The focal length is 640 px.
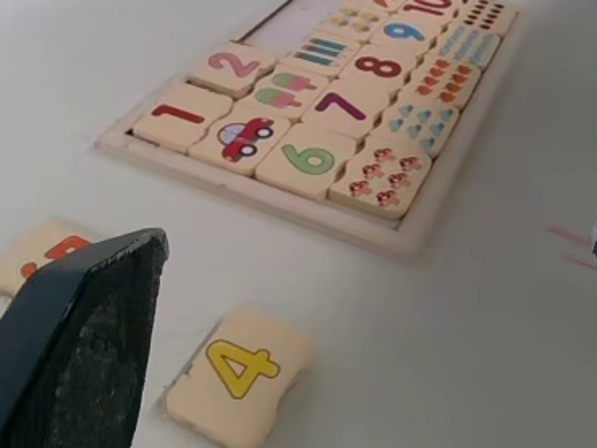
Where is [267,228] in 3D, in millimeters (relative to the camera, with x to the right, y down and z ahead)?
(-10, 2, 213)

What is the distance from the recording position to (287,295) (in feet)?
0.639

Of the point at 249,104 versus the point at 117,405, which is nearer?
the point at 117,405

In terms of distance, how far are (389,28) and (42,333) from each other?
27.1 cm

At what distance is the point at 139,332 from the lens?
0.093 meters

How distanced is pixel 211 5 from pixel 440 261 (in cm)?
20.0

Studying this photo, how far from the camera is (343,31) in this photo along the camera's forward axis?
0.304 meters

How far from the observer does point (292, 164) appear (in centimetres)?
23.2

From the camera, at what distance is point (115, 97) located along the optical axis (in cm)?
26.7

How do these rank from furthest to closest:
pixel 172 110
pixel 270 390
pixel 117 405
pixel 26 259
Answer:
1. pixel 172 110
2. pixel 26 259
3. pixel 270 390
4. pixel 117 405

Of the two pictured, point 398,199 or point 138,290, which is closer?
point 138,290

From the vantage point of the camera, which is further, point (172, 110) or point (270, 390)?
point (172, 110)

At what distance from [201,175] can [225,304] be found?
5.8 centimetres

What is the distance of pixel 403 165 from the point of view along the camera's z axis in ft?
0.759

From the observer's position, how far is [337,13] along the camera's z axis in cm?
31.9

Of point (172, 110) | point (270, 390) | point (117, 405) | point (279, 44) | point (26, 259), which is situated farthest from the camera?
point (279, 44)

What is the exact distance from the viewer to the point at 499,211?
22.3 cm

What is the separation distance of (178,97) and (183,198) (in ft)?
0.184

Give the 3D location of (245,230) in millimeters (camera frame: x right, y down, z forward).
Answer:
(-17, 2, 213)

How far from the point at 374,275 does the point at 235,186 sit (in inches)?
2.38

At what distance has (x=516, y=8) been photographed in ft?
1.075

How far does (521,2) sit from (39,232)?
0.276m

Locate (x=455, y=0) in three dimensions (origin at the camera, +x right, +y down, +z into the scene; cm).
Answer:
(8.4, -11.9, 33.2)
